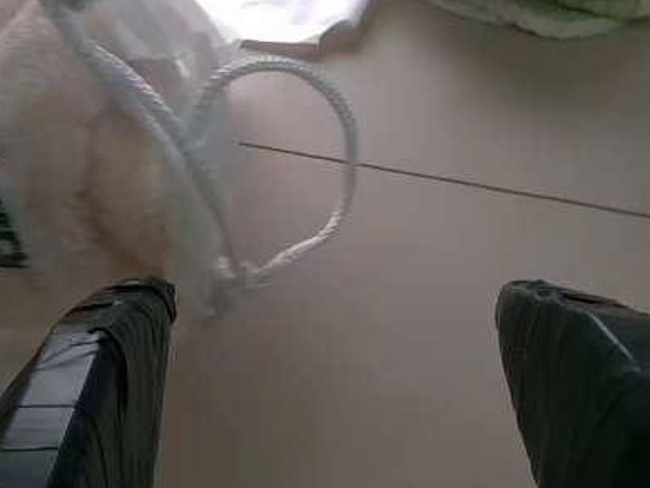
How much further from the camera does point (617, 27) appear to be than point (408, 172)? [mm] Leave out the unit.
53
How much further from the camera does point (244, 32) appear to be than point (465, 196)? [mm] Leave out the unit.
85
How much further from the camera does point (487, 25) appear to be than point (77, 316)? [mm] Leave out the unit.
288
Find the distance between point (577, 328) and the camera. [mm] Leave out the unit.
81
Measure the straight-line distance from point (77, 316) to point (487, 25). [mm] Leave out the unit.
336
